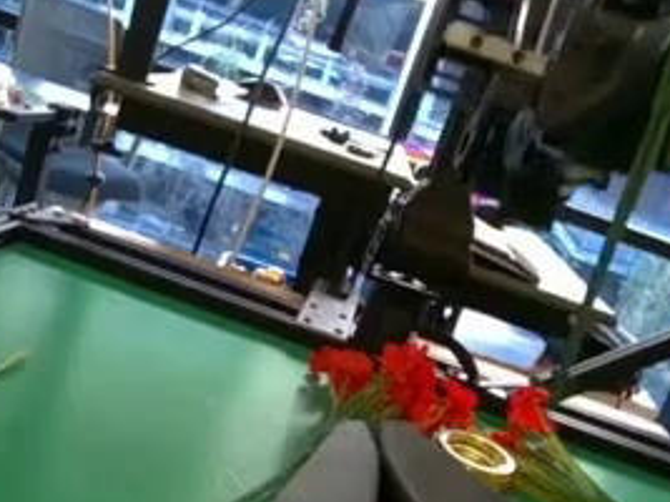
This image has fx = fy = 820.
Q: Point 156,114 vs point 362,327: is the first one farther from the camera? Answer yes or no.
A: Yes.
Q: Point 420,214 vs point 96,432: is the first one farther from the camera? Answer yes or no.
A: Yes.
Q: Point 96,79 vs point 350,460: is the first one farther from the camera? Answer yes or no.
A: Yes.
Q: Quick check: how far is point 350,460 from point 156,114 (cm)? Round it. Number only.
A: 112
